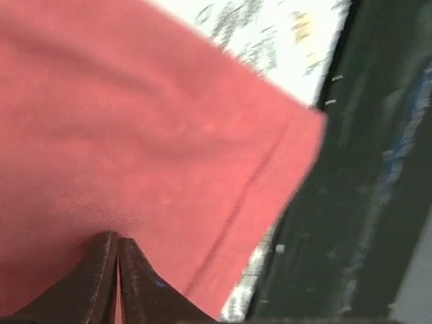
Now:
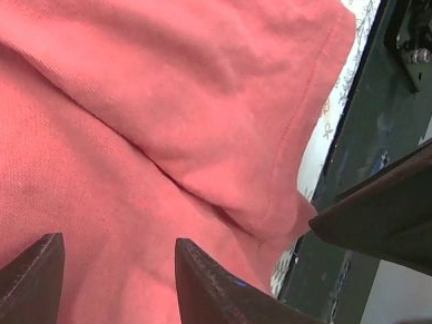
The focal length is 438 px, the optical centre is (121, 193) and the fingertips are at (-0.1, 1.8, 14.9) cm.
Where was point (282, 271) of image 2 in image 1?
[254, 273]
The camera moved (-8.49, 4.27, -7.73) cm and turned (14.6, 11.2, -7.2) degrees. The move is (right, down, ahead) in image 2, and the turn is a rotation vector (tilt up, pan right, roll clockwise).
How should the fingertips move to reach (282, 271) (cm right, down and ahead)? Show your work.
Same point in image 1: (254, 273)
Lens distortion: small
Corrected for the turn = (254, 273) rotated by (-14.6, -11.2, 7.2) degrees = (153, 403)
Disparity in y = 403 - 271 = 132 px
Pixels from centre = 403 - 193 = 210 px
Depth = (focal length * move down - pixels from centre * move ahead) / disparity = (438 * 4.27 - 210 * (-7.73)) / 132 = (1870.26 - (-1623.3)) / 132 = 3493.56 / 132 = 26.5 cm
Right of the camera = (x - centre x) * depth / focal length = (282 - 121) * 26.5 / 438 = 9.7 cm
Down from the camera = (y - centre y) * depth / focal length = (271 - 193) * 26.5 / 438 = 4.7 cm
From the fingertips = (right, down, depth) - fingertips = (9.7, 4.7, 26.5) - (-0.1, 1.8, 14.9) = (9.8, 2.9, 11.6) cm
Would closing now pinch that exact spot? no
